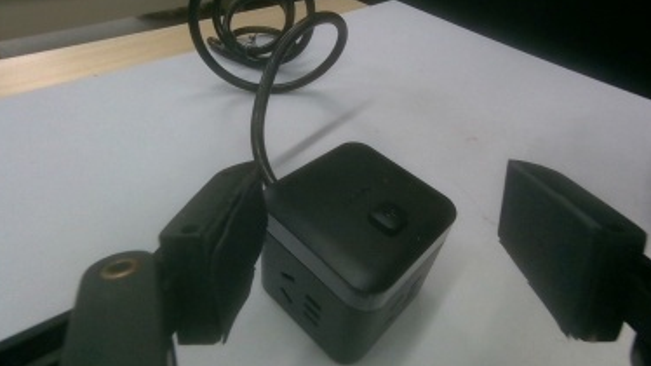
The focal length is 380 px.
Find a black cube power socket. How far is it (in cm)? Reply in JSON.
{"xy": [361, 218], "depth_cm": 13.7}
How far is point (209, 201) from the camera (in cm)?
8.0
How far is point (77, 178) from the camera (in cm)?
20.4
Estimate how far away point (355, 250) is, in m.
0.13
